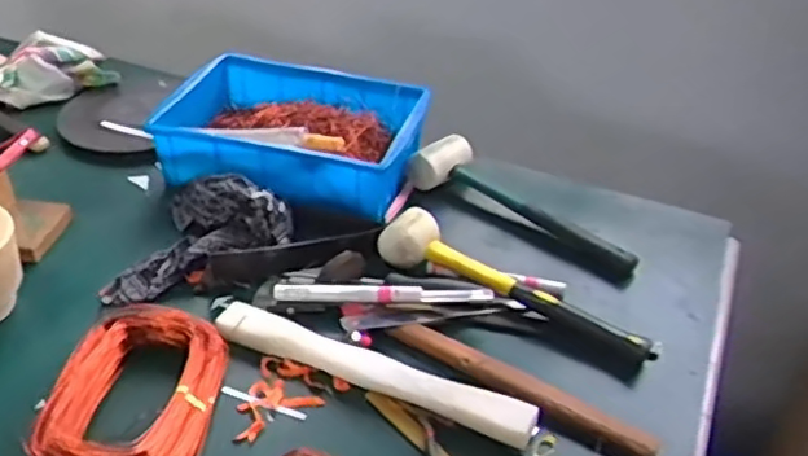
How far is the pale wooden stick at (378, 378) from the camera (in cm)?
68.0
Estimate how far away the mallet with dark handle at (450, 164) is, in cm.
88.7
